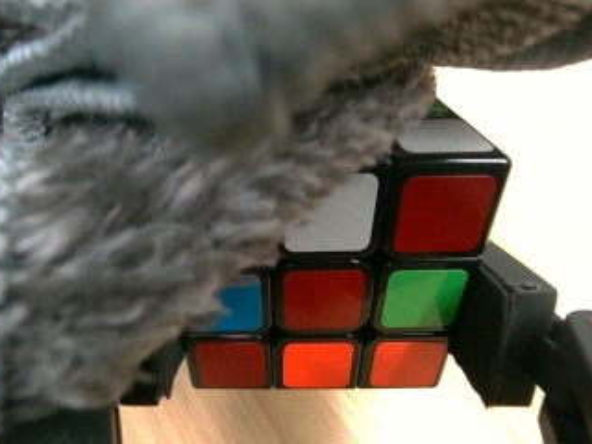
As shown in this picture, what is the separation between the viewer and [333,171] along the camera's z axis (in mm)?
66

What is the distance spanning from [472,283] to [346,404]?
0.084 metres

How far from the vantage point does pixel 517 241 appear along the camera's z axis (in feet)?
0.645

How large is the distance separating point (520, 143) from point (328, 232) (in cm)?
21.2

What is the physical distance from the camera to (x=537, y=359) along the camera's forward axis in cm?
7.4

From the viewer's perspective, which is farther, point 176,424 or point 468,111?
point 468,111

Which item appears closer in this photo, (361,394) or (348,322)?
(348,322)

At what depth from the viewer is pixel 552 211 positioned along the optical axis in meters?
0.211

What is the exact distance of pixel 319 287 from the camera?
0.079 meters

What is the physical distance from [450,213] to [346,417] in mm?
99

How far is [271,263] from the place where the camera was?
0.075m

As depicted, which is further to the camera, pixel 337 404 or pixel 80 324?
pixel 337 404

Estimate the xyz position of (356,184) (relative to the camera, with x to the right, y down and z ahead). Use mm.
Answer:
(10, -7, 70)

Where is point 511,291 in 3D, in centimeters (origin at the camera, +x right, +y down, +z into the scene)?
(3.8, 1.2, 7.3)

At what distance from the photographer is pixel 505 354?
75 mm

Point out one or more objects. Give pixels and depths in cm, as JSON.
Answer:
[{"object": "puzzle cube", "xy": [367, 285], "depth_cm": 8.0}]

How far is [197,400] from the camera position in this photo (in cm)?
14.0
